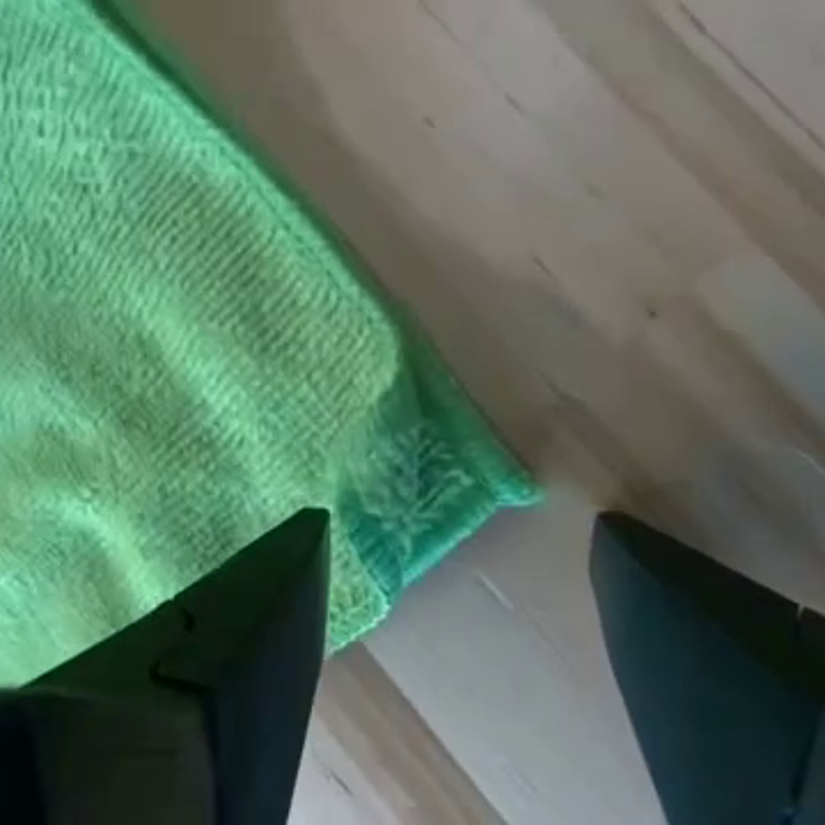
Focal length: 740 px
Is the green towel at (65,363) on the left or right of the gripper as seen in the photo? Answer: left
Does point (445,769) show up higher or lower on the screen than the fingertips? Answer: lower
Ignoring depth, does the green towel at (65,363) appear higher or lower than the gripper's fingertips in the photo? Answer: higher
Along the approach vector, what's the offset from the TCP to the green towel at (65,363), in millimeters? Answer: 30mm
